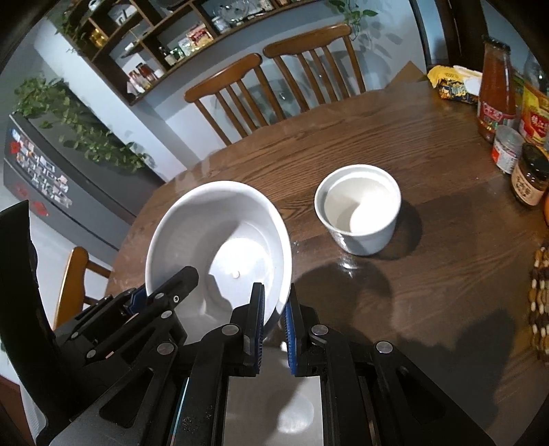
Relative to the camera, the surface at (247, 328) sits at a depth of 8 cm.
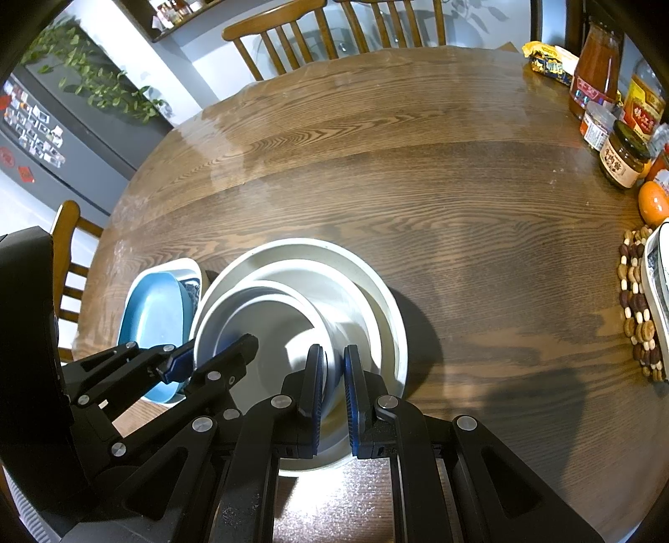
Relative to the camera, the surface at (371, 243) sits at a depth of 20 cm.
